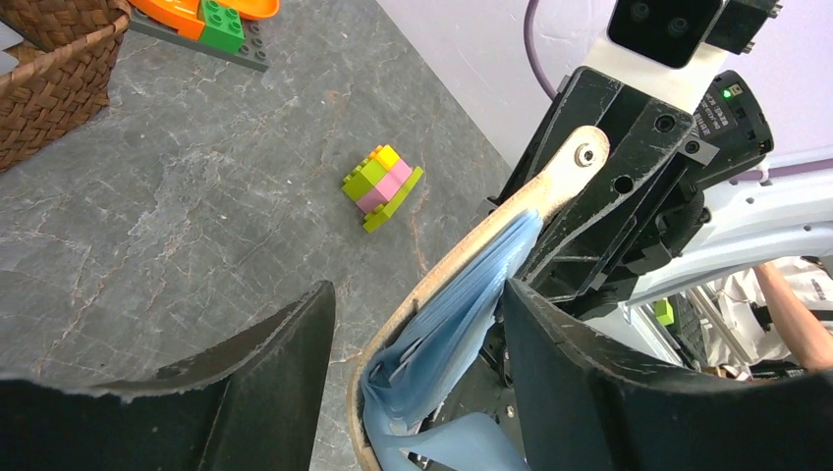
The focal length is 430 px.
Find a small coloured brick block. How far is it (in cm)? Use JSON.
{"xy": [368, 172], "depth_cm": 39.3}
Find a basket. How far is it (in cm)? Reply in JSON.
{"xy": [53, 90], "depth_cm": 21.1}
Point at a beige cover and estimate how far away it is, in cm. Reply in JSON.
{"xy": [562, 181], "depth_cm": 17.8}
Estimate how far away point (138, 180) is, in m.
0.275
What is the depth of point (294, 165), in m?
0.376
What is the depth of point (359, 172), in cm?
39.1
